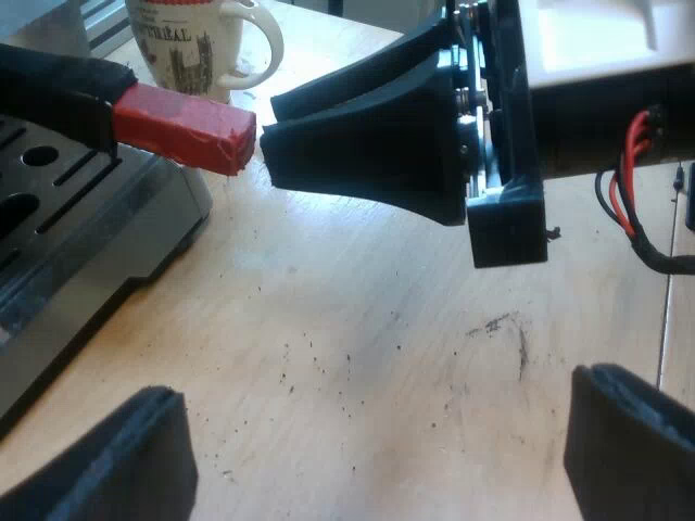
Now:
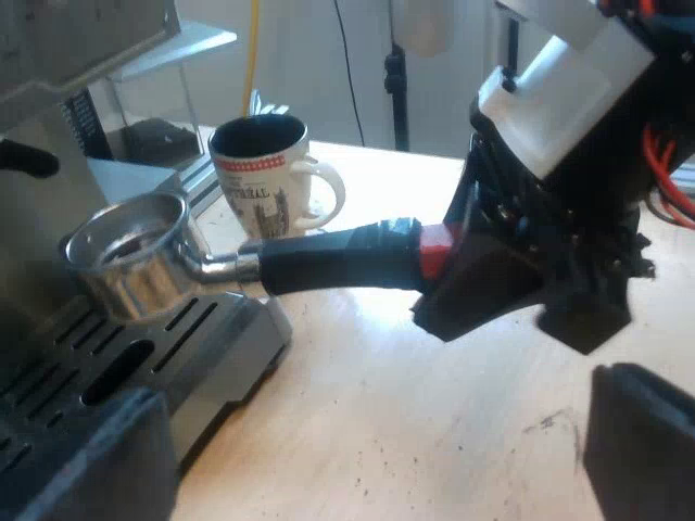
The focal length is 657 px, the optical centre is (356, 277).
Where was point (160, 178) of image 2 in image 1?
[53, 5]
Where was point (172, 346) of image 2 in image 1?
[62, 205]
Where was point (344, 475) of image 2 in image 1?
[267, 369]
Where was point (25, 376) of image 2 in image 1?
out of view
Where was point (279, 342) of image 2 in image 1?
[196, 215]
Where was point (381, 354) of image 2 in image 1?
[314, 239]
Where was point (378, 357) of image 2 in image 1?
[310, 242]
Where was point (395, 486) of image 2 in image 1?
[325, 384]
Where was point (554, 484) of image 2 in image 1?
[497, 390]
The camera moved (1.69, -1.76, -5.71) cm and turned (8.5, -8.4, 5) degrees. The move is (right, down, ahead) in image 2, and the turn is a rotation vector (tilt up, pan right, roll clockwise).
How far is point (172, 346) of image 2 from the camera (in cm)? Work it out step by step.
Match in image 1: (62, 205)
Lens distortion: small
Without the rotation = (62, 205) rotated by (-8.5, 8.4, -5) degrees = (171, 324)
Parallax in y = 324 - 346 = -22 px
Pixels from centre = 324 - 277 = 47 px
Depth = (focal length * move down - pixels from centre * move ahead) / parallax = (657 * (-1.76) - 47 * (-5.71)) / (-22) = (-1156.32 - (-268.37)) / (-22) = -887.95 / (-22) = 40.4 cm
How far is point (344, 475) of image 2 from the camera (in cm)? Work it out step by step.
Match in image 1: (267, 369)
Lens distortion: small
Without the rotation = (267, 369) rotated by (-8.5, 8.4, -5) degrees = (375, 474)
Parallax in x = 375 - 344 = 31 px
Pixels from centre = 375 - 356 = 19 px
Depth = (focal length * move right - pixels from centre * move ahead) / parallax = (657 * 1.69 - 19 * (-5.71)) / 31 = (1110.33 - (-108.49)) / 31 = 1218.82 / 31 = 39.3 cm
